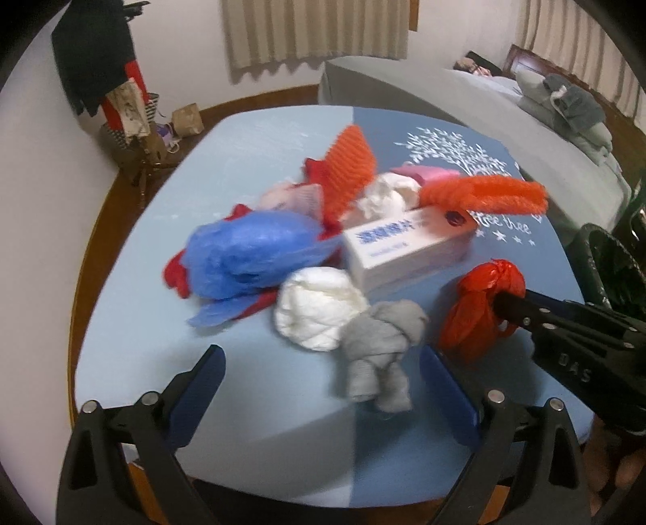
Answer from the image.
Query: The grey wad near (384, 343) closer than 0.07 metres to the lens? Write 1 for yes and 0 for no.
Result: 0
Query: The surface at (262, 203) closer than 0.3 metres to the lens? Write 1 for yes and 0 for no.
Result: 1
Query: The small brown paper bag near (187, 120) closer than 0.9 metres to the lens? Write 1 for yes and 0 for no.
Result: 0
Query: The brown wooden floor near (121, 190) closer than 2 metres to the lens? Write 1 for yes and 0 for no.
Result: 1
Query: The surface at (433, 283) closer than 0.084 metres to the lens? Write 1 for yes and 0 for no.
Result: 0
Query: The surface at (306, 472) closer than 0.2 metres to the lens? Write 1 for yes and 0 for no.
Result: 1
